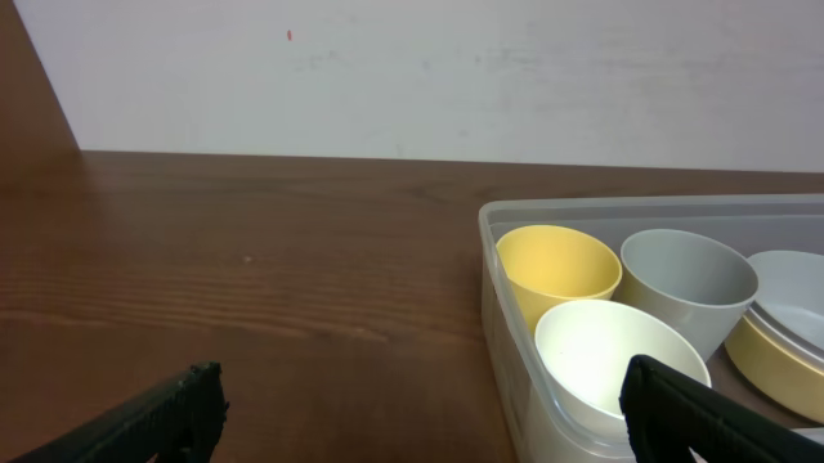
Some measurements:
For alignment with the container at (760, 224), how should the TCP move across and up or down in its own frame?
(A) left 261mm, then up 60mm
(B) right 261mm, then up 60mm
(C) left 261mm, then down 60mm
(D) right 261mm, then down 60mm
D
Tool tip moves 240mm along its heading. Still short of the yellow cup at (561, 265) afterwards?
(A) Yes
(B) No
B
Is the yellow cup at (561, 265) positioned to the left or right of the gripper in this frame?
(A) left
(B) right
B
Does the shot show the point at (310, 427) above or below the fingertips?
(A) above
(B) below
B
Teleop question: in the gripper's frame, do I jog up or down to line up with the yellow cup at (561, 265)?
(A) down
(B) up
A
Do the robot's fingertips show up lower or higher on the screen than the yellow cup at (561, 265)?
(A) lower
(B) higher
A
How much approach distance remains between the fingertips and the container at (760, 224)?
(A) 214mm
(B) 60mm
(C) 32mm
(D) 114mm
A
